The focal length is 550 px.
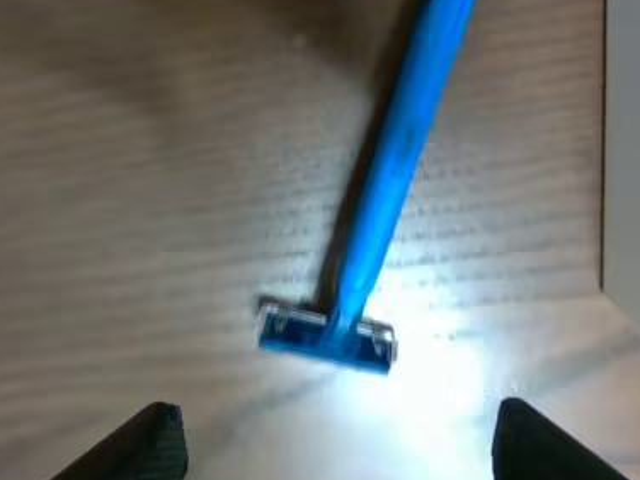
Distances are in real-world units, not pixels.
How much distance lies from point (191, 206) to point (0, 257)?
0.188 ft

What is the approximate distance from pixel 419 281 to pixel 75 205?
100mm

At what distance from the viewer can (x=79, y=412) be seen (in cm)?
17.9

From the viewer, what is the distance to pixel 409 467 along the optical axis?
0.632ft

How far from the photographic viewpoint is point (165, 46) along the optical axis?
136 millimetres

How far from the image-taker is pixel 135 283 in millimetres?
161

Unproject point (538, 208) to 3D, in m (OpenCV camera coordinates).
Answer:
(0.062, -0.009, 0.156)

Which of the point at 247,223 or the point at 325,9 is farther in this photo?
the point at 247,223

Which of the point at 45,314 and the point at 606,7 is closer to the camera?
the point at 606,7

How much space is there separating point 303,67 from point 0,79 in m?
0.076

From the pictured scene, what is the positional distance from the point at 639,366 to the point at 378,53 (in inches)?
5.21

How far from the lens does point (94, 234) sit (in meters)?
0.155

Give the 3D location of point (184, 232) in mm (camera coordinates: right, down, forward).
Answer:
(-38, -2, 156)

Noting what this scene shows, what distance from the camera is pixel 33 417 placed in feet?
0.589

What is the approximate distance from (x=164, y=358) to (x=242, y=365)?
24mm

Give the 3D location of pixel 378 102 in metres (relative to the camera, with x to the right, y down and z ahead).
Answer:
(0.015, -0.036, 0.143)

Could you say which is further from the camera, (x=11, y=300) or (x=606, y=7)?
(x=11, y=300)

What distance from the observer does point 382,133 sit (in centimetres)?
13.9

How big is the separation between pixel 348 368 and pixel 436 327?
0.031 metres

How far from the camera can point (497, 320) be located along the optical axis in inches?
6.70

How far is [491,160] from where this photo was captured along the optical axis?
0.492ft
